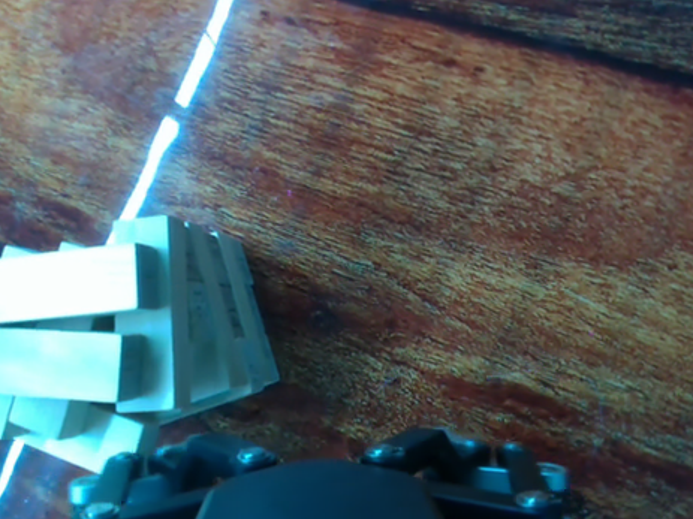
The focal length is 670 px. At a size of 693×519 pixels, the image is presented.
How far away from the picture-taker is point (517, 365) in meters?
0.308

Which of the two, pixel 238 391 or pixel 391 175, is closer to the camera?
pixel 238 391

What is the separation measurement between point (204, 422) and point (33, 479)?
0.105 m

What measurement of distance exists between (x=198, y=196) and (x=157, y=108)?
0.057 m

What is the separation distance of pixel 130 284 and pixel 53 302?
3.3cm

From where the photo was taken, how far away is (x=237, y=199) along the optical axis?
1.154 feet

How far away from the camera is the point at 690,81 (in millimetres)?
302

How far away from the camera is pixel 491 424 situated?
0.308 meters

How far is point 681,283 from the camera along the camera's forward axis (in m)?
0.295

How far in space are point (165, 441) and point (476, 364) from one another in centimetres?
15.9

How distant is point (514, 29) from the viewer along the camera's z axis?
1.066 ft

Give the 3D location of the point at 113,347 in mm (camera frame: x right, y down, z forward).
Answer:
(-85, 32, 246)

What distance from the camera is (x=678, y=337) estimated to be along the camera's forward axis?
11.54 inches

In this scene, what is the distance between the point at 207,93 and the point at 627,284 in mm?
231

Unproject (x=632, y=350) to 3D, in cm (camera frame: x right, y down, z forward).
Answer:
(12.3, 3.9, 29.7)

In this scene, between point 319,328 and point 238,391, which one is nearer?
point 238,391

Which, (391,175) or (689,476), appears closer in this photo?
(689,476)

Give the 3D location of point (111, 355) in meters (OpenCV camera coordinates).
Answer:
(-0.086, 0.035, 0.246)

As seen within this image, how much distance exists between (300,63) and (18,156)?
17.5 cm

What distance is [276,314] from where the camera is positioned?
0.339 meters

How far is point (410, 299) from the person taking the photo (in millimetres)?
323
